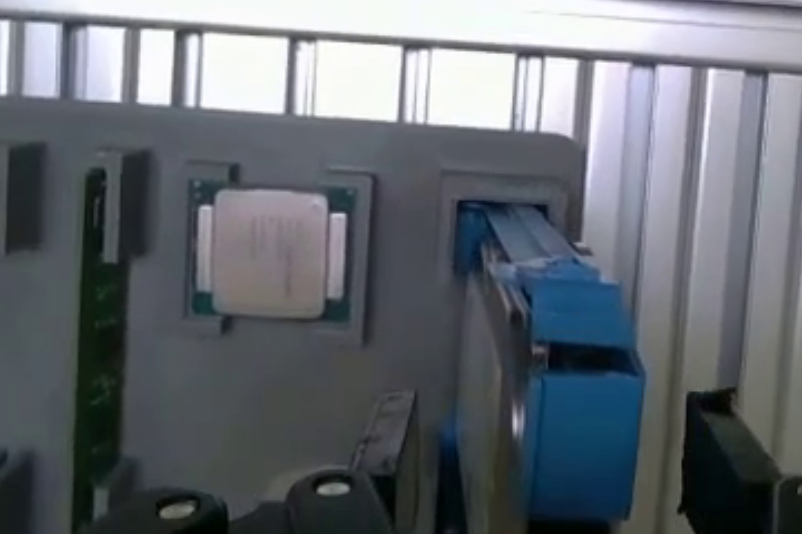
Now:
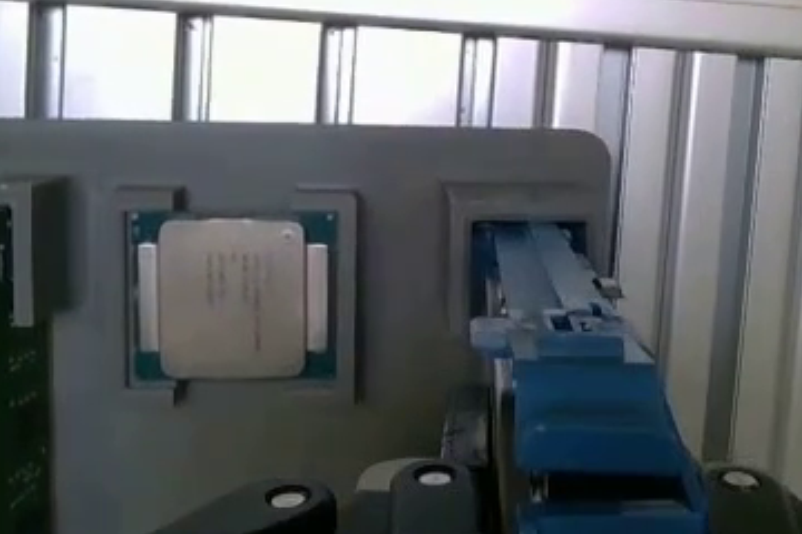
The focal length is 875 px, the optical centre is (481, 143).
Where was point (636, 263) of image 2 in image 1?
[658, 243]
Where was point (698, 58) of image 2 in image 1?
[711, 73]
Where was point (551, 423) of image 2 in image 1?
[565, 317]
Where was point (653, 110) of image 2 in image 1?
[674, 115]
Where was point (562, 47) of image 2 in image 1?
[597, 64]
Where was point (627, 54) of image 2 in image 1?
[652, 69]
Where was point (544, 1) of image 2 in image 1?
[582, 26]
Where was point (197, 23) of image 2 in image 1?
[302, 45]
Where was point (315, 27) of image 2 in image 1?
[396, 49]
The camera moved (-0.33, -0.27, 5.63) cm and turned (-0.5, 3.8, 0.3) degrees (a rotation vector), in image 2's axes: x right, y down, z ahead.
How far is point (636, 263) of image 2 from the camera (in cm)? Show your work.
In image 1: (658, 243)
Lens distortion: small
Without the rotation = (658, 243) rotated by (0.5, -3.8, -0.3) degrees = (599, 233)
Parallax in x = 599 - 636 = -37 px
Pixels from centre = 599 - 481 = 118 px
Depth = (focal length · move right - pixels from centre · move ahead) / parallax = (875 · (-0.33) - 118 · 5.63) / (-37) = (-288.75 - 664.34) / (-37) = -953.09 / (-37) = 25.8 cm
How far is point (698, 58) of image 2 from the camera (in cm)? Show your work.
In image 1: (711, 73)
Lens distortion: small
Without the rotation = (711, 73) rotated by (0.5, -3.8, -0.3) degrees = (650, 65)
Parallax in x = 650 - 698 = -48 px
Pixels from centre = 650 - 481 = 169 px
Depth = (focal length · move right - pixels from centre · move ahead) / parallax = (875 · (-0.33) - 169 · 5.63) / (-48) = (-288.75 - 951.47) / (-48) = -1240.22 / (-48) = 25.8 cm
